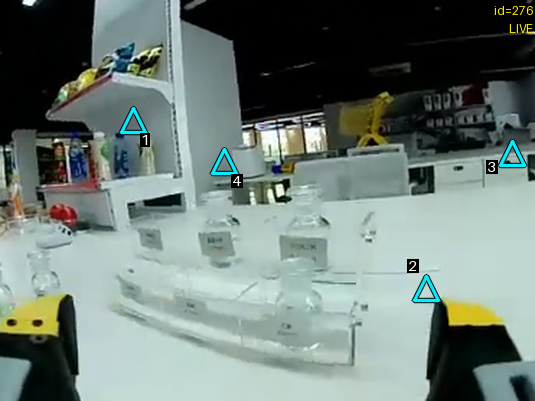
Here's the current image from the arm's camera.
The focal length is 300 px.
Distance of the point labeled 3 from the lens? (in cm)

175

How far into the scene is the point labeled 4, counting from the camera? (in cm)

350

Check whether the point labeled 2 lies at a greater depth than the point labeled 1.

no

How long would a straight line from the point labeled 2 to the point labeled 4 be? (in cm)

328

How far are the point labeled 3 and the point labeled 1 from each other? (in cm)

253

